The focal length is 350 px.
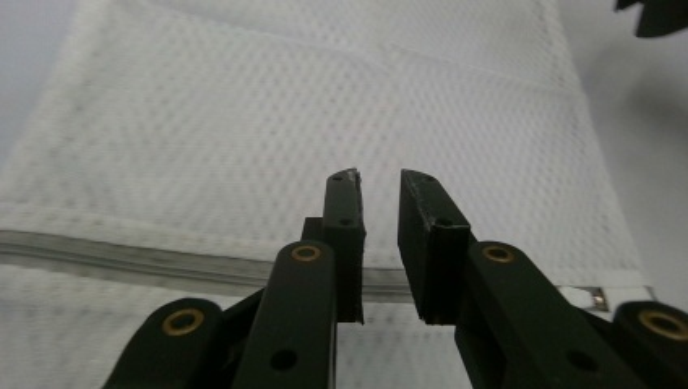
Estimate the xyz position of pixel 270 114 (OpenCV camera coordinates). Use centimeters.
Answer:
(-3.4, -3.7, 16.2)

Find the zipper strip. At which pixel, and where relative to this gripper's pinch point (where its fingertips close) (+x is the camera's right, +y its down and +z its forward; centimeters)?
(122, 261), offset (-8.8, 2.2, 1.1)

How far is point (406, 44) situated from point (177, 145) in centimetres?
14.0

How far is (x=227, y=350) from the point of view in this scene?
0.06 metres

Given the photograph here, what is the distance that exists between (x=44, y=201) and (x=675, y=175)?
1.128 ft

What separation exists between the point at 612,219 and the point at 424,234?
0.605ft

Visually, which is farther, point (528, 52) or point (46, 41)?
point (528, 52)

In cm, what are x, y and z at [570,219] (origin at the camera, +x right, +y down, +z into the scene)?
(12.4, 1.4, 19.2)

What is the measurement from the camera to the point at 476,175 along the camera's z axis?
0.606ft

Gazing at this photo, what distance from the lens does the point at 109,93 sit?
145mm

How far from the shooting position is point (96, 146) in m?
0.14

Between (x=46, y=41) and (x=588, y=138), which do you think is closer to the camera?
(x=46, y=41)

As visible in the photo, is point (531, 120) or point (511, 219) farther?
point (531, 120)

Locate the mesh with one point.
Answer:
(325, 98)

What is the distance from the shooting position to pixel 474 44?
22.5 centimetres

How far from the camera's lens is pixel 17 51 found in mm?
141

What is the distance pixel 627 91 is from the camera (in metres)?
0.26

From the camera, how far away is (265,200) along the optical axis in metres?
0.15

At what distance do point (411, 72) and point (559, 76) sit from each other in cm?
11.6
